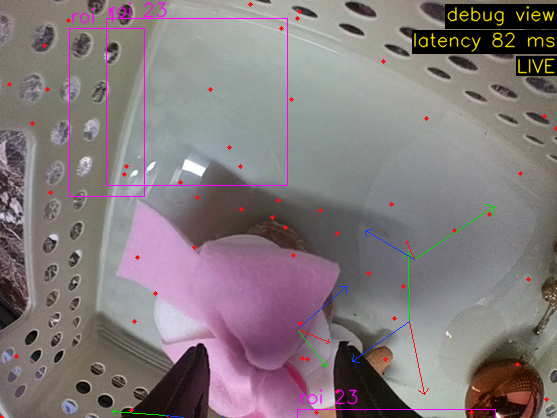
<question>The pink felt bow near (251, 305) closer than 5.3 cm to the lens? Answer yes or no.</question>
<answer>No</answer>
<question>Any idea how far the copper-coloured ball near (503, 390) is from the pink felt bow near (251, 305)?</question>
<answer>14.7 cm</answer>
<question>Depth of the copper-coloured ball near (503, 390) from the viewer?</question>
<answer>10.4 cm</answer>
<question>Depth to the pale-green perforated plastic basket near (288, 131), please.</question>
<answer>10.7 cm</answer>
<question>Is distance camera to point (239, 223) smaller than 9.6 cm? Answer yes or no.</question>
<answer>No</answer>
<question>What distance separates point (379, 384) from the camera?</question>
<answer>6.4 cm</answer>
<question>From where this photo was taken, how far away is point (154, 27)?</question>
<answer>9.8 cm</answer>
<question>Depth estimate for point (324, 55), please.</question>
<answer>9.7 cm</answer>
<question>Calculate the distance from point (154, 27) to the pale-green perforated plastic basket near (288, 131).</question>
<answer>6.9 cm</answer>
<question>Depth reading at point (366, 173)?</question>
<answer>10.8 cm</answer>
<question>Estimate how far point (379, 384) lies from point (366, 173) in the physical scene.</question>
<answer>7.4 cm</answer>
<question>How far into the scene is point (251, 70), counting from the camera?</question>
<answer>10.2 cm</answer>
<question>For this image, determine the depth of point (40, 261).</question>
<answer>9.0 cm</answer>
